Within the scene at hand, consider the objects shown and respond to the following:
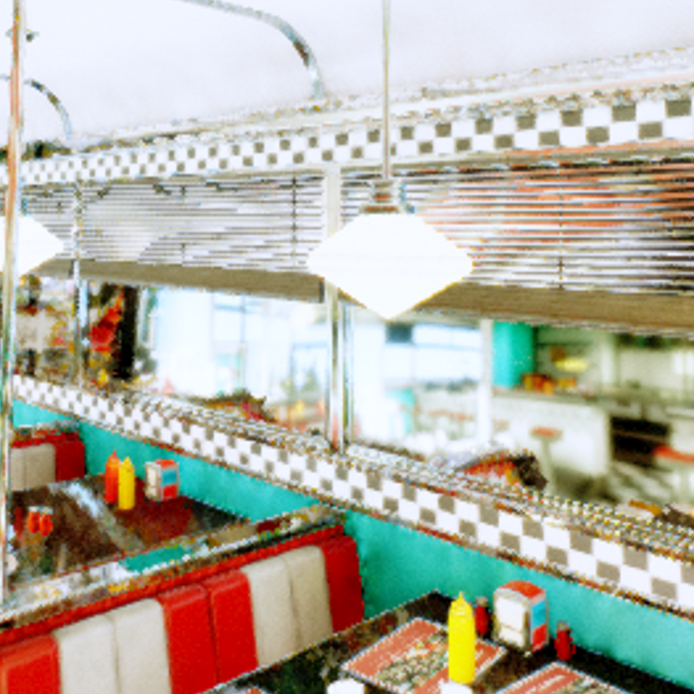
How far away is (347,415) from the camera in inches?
148

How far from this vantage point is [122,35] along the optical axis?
3.51 meters

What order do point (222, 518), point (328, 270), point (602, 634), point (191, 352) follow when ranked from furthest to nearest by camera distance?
point (191, 352) > point (222, 518) > point (602, 634) > point (328, 270)

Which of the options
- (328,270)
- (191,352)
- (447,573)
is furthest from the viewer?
(191,352)

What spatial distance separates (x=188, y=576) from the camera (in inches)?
124

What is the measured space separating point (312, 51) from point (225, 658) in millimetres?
2306

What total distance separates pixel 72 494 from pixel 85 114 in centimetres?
209

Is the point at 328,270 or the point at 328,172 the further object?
the point at 328,172

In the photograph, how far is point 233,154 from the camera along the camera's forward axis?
402cm

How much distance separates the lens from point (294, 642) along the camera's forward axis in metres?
3.44

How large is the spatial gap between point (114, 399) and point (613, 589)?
2.72 m

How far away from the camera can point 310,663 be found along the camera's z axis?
9.47ft

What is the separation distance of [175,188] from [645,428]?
2510 millimetres

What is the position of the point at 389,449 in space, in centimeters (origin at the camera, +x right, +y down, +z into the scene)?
(14, 38, 366)

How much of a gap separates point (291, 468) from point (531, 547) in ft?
3.64

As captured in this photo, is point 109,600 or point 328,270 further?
point 109,600

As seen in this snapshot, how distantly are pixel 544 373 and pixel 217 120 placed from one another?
1844 mm

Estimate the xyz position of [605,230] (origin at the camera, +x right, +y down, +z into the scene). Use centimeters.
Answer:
(82, -40, 293)

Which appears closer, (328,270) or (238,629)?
(328,270)

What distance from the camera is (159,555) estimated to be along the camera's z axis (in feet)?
10.3

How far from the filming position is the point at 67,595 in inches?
108

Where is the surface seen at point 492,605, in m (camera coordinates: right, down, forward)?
(0.47, 0.86, 3.41)

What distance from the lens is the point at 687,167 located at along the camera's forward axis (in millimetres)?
2821
